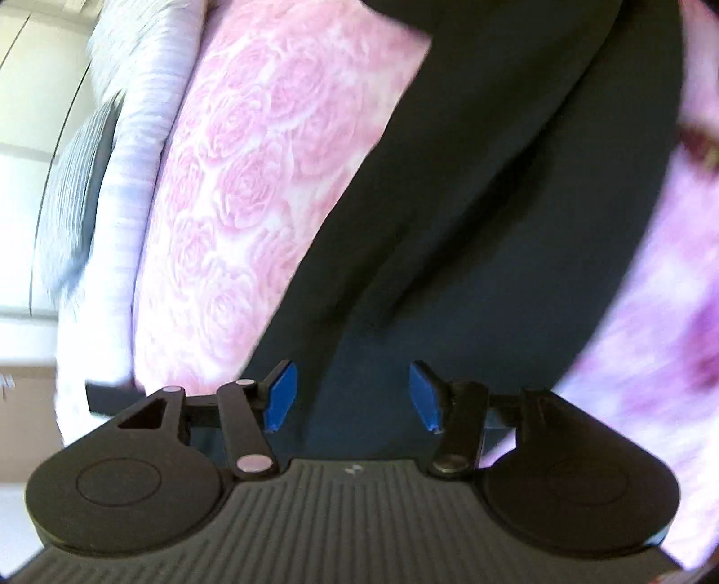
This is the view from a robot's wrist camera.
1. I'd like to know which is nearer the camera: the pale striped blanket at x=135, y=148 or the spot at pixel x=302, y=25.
the spot at pixel x=302, y=25
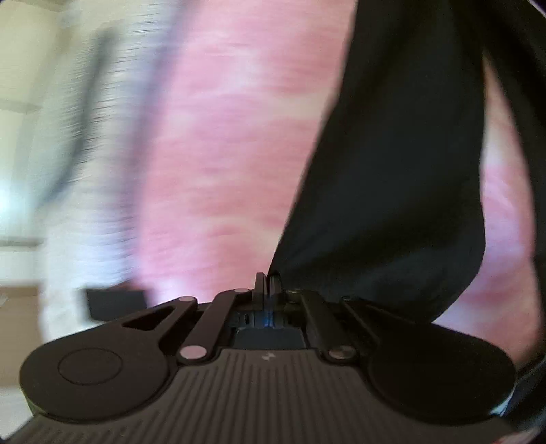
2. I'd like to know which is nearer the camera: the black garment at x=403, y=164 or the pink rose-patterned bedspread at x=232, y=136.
the black garment
